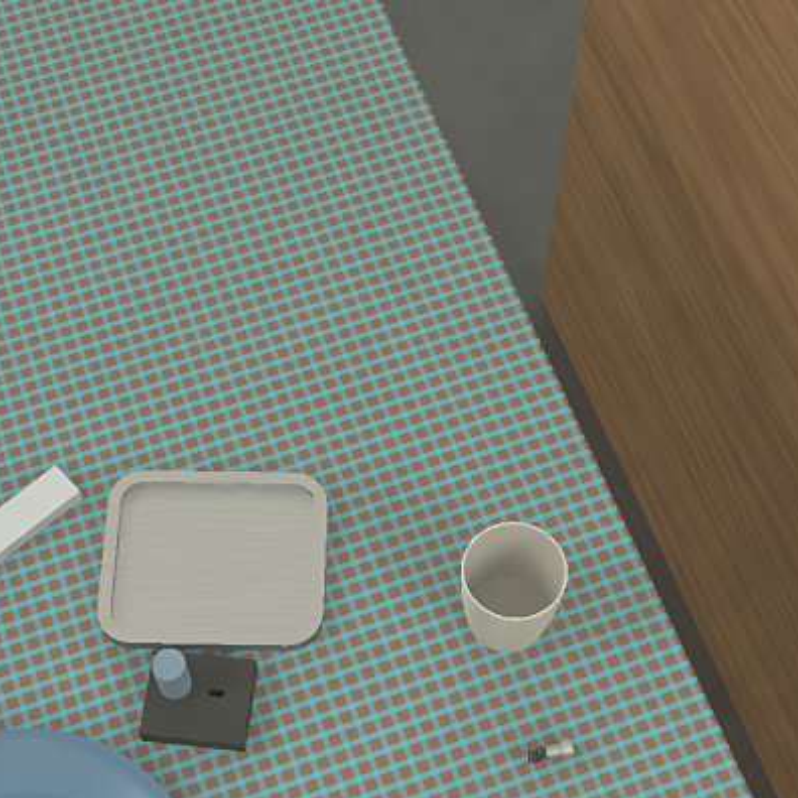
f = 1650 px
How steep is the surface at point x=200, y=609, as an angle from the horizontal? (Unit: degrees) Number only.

0

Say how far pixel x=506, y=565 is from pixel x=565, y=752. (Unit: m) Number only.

0.12

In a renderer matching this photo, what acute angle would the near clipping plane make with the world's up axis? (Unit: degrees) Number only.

61

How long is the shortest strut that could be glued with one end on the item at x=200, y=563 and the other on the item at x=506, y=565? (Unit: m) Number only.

0.08

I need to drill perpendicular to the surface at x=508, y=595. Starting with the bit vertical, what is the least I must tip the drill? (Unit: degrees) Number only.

0

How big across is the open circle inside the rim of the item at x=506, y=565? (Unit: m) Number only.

0.06

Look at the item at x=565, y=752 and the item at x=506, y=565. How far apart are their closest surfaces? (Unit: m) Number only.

0.06

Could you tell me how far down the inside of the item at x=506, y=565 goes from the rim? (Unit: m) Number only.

0.06

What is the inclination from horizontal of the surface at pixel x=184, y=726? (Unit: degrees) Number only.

2

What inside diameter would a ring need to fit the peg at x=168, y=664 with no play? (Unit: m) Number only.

0.02

